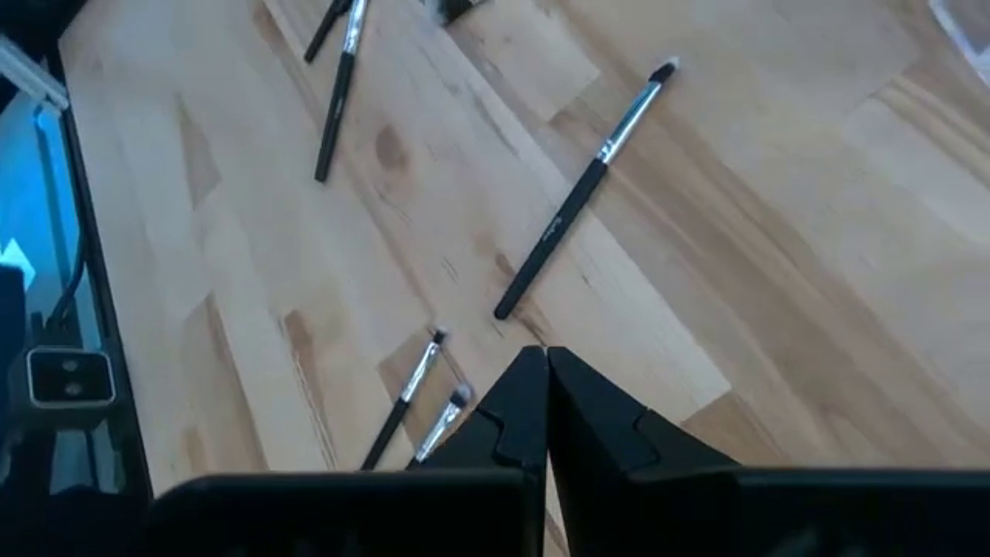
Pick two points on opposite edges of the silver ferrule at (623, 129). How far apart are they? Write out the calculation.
Real size ≈ 4.1 cm
Edge pixels: (601, 161), (656, 84)
Size in the image = √((656 - 601)² + (161 - 84)²) = 95 px
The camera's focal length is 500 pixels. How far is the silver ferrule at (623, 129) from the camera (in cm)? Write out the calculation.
Depth = focal length × real size / size in the image = 500 × 4.1 / 95 = 21.6 cm
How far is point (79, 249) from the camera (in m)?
0.405
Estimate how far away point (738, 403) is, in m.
0.180
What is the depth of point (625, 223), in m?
0.213
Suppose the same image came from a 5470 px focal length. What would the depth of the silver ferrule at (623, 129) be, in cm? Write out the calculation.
Depth = focal length × real size / size in the image = 5470 × 4.1 / 95 = 236.1 cm
